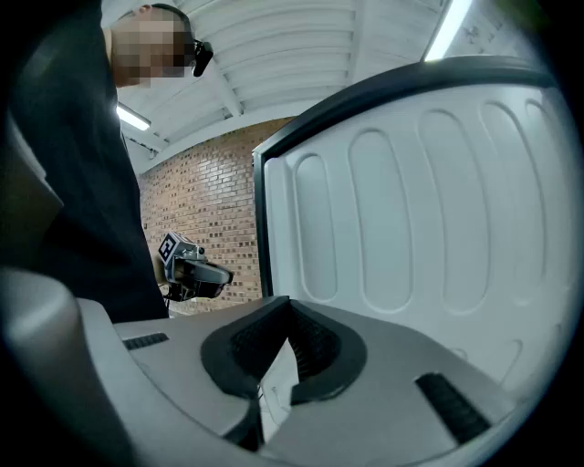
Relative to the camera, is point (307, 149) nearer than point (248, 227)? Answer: yes
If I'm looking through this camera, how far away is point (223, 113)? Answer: 4.7 ft
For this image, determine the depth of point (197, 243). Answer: 5.1 ft
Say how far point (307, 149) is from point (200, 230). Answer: 5.9 ft
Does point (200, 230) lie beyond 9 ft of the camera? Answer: no
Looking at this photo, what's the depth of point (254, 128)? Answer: 4.6 ft
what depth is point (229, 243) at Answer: 4.8 ft
